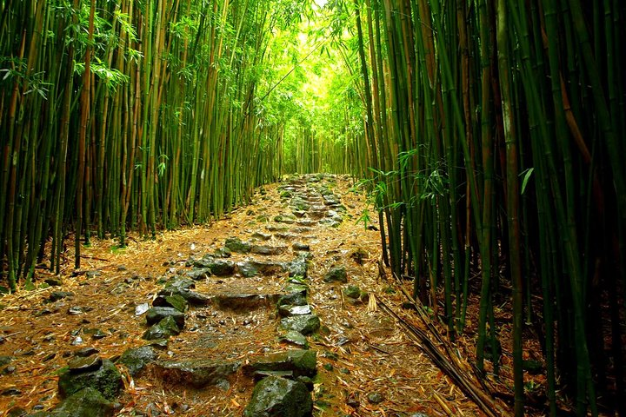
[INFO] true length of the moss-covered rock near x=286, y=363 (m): 0.41
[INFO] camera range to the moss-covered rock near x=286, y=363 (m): 2.13
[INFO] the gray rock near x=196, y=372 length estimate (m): 0.46
